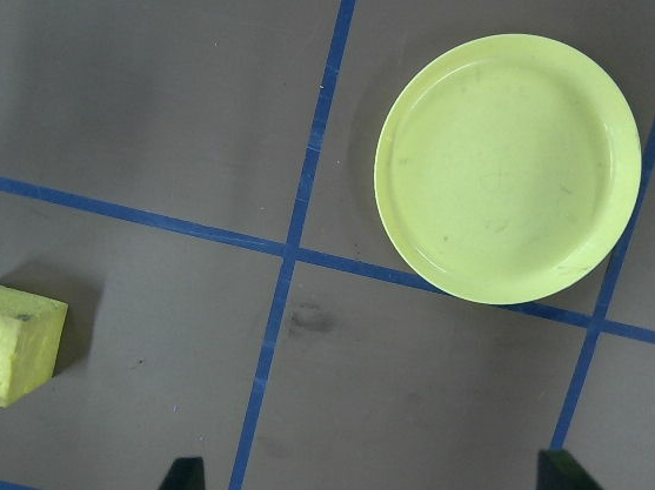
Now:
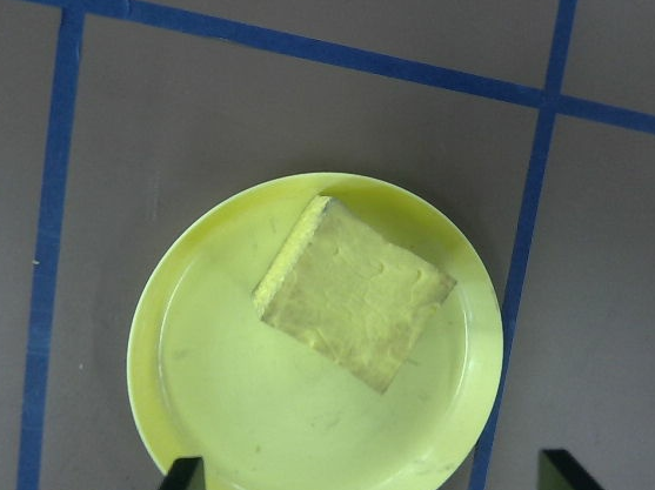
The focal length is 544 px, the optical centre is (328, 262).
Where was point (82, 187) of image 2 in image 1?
[357, 39]
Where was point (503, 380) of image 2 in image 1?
[636, 215]
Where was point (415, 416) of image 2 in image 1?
[563, 233]
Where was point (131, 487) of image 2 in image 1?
[357, 252]
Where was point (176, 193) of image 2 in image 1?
[416, 48]
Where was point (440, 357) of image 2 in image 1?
[588, 190]
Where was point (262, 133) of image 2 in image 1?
[479, 10]
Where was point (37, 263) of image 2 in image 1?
[322, 88]
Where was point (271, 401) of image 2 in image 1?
[459, 204]
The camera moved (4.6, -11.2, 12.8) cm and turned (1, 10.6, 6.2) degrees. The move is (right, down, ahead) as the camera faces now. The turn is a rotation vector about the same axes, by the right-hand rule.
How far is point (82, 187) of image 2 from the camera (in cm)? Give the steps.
In image 1: (357, 39)
Lens distortion: small
Without the rotation = (357, 39) rotated by (-1, -10.6, -6.2) degrees = (232, 51)
Parallax in x = 232 - 82 = 150 px
Pixels from centre = 232 - 328 = -96 px
Depth = (focal length × move right - pixels from centre × move ahead) / parallax = (544 × 4.6 - (-96) × 12.8) / 150 = (2502.4 - (-1228.8)) / 150 = 3731.2 / 150 = 24.9 cm
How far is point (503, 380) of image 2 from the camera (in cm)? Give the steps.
In image 1: (636, 215)
Lens distortion: small
Without the rotation = (636, 215) rotated by (-1, -10.6, -6.2) degrees = (509, 203)
Parallax in y = 203 - 380 = -177 px
Pixels from centre = 203 - 262 = -59 px
Depth = (focal length × move down - pixels from centre × move ahead) / parallax = (544 × (-11.2) - (-59) × 12.8) / (-177) = (-6092.8 - (-755.2)) / (-177) = -5337.6 / (-177) = 30.2 cm
